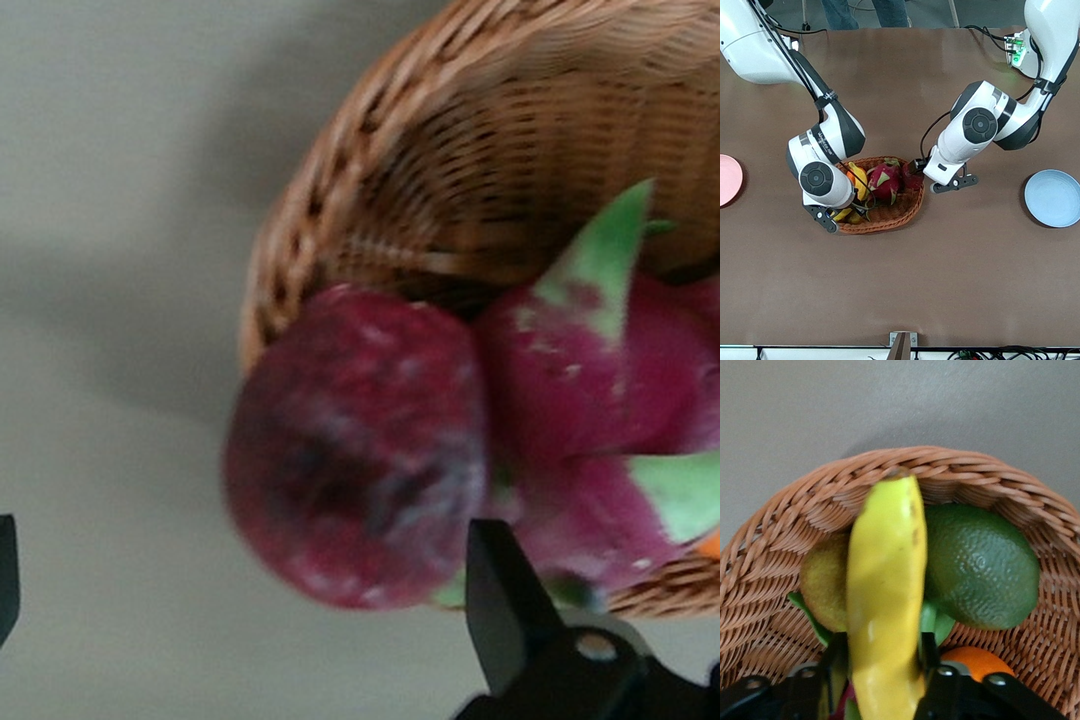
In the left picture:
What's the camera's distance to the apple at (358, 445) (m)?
0.177 meters

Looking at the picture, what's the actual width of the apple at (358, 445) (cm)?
6.6 centimeters

